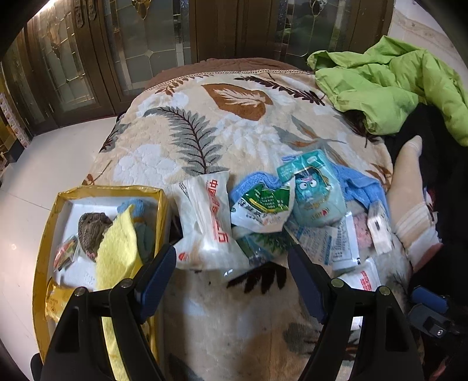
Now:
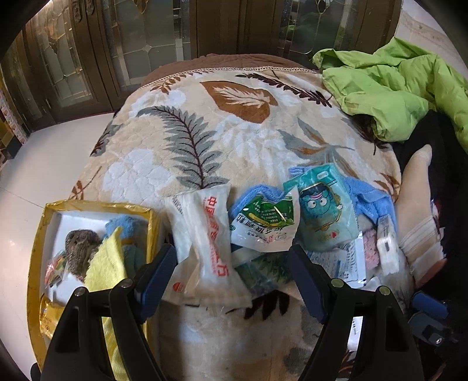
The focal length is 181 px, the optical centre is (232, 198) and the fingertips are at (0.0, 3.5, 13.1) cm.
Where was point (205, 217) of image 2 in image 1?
[208, 195]
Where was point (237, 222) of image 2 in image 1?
[238, 205]
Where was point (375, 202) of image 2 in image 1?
[365, 188]
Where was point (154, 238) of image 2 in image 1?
[163, 214]
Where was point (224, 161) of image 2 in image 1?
[224, 153]
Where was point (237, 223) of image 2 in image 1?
[238, 206]
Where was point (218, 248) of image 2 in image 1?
[219, 220]
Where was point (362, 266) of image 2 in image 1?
[355, 245]
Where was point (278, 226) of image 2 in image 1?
[274, 211]
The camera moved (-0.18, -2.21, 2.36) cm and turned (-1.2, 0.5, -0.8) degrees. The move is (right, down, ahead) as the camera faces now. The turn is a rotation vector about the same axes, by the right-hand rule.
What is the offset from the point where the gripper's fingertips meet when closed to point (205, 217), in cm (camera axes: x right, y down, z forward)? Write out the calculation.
Match in image 1: (208, 195)
Lens distortion: small
Without the rotation = (208, 195) rotated by (1.2, -0.5, 0.8) degrees = (206, 191)
Disparity in y = 191 - 217 = -26 px
Pixels from centre = 191 - 198 = -7 px
Depth = (focal length * move down - pixels from centre * move ahead) / disparity = (181 * (-2.21) - (-7) * 2.36) / (-26) = (-400.01 - (-16.52)) / (-26) = -383.49 / (-26) = 14.7 cm
Right of the camera = (x - centre x) * depth / focal length = (205 - 232) * 14.7 / 181 = -2.2 cm
Down from the camera = (y - centre y) * depth / focal length = (217 - 198) * 14.7 / 181 = 1.5 cm
Offset = (right, down, depth) - fingertips = (-2.2, 1.5, 14.7) - (0.0, 3.5, 13.1) = (-2.2, -2.0, 1.6) cm
Between the fingers? no
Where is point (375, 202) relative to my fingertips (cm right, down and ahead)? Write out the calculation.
Match in image 1: (365, 188)
Lens distortion: too large to triangulate
Estimated depth: about 19.2 cm
Right of the camera: about 19.9 cm
Down from the camera: about 0.6 cm
Offset = (right, down, depth) - fingertips = (19.9, 0.6, 19.2) - (0.0, 3.5, 13.1) = (19.9, -2.9, 6.1) cm
Between the fingers? no
